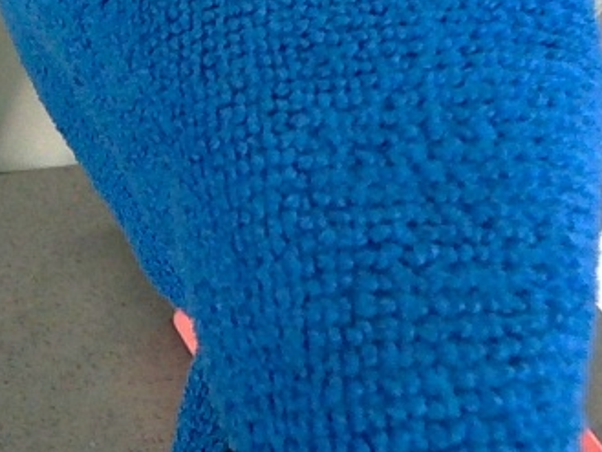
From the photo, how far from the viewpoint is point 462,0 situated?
7.3 cm

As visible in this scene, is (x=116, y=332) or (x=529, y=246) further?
(x=116, y=332)

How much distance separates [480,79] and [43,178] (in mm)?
593

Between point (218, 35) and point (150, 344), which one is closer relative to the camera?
point (218, 35)

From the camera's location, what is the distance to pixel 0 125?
56.1cm

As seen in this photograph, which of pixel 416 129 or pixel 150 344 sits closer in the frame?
pixel 416 129

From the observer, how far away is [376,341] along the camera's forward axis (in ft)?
0.206

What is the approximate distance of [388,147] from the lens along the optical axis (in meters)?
0.069

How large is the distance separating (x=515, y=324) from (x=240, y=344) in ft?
0.080

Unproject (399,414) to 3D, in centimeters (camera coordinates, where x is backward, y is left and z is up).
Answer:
(-6.0, -0.8, -1.5)

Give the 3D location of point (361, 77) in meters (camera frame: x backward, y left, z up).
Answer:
(-0.071, -0.006, 0.015)

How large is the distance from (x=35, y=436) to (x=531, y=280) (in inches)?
18.09

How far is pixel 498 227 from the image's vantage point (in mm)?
65

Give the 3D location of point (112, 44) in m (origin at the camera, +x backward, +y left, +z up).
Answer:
(-0.087, 0.023, 0.022)

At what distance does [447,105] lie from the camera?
0.226 feet

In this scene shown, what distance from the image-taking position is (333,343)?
0.209 feet

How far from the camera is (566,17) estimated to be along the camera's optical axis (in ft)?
0.241

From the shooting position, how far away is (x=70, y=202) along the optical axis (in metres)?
0.613

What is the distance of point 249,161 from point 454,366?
27 mm
